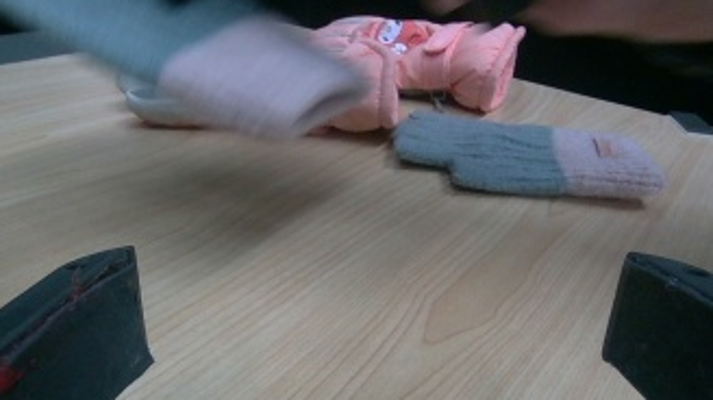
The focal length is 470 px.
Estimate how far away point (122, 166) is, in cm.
28.0
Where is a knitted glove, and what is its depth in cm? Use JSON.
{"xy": [527, 159], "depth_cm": 29.0}
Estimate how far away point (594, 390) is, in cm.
16.2
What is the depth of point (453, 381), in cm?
16.2
